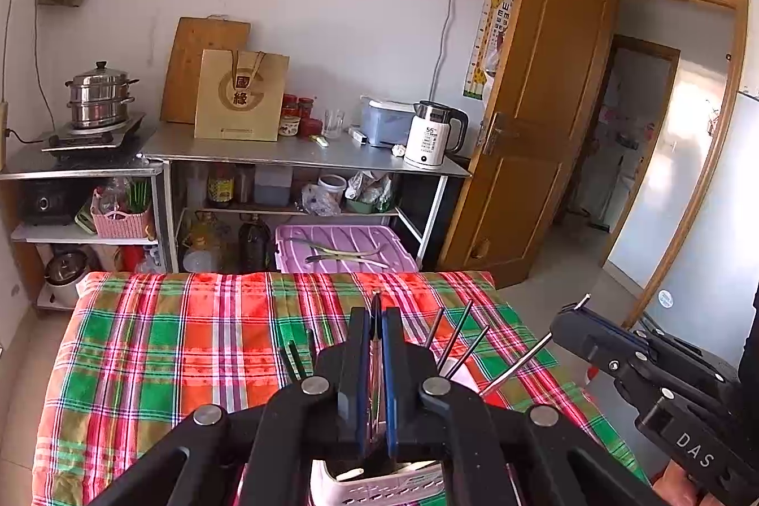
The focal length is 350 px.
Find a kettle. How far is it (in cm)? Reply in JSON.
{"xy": [433, 134], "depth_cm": 121.0}
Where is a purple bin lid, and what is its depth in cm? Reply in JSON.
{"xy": [362, 236], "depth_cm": 151.8}
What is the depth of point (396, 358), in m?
0.090
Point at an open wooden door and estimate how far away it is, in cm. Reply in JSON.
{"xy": [540, 97], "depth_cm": 133.9}
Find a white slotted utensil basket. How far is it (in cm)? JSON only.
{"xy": [376, 490], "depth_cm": 24.5}
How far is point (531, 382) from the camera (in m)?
0.474
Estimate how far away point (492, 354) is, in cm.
52.0
